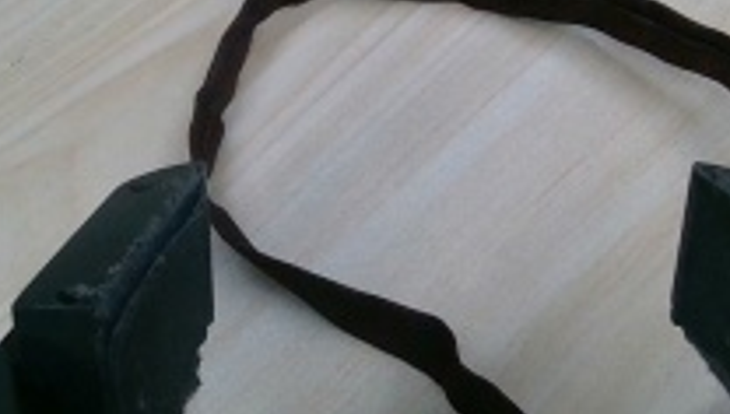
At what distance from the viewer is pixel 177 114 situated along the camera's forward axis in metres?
0.19

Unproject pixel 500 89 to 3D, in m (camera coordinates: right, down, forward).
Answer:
(0.032, -0.028, 0.181)

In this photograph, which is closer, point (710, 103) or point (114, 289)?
point (114, 289)

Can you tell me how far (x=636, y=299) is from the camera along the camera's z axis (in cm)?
15.8

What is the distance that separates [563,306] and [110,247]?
10.6 cm

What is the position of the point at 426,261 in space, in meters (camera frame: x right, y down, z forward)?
(0.013, 0.012, 0.165)

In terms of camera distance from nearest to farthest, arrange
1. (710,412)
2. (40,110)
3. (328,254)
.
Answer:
(710,412) < (328,254) < (40,110)

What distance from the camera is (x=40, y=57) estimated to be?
0.644ft

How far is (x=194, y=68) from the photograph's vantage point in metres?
0.19

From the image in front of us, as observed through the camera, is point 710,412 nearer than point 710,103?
Yes

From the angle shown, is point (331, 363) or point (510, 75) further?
point (510, 75)

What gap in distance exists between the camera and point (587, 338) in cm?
15.5

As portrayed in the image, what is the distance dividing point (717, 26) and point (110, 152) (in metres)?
0.15

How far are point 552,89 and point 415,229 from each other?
4.8 cm

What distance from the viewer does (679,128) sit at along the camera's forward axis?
17.3 cm

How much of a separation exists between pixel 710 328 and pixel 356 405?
78 mm

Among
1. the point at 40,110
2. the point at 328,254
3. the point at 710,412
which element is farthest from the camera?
the point at 40,110

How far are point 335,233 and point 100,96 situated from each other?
7.1 cm

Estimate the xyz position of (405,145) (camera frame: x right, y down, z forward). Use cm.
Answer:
(0.9, -1.4, 17.7)

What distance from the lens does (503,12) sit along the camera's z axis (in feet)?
0.62

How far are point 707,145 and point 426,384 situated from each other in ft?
0.27

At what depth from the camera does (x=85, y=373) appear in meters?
0.07

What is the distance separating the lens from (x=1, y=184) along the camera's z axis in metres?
0.18
